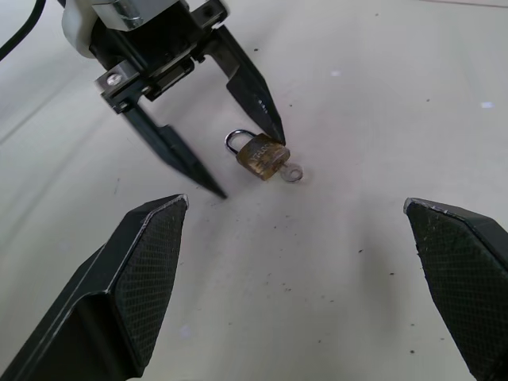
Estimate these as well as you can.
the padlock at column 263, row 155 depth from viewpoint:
0.172 meters
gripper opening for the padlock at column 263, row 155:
0.022 meters
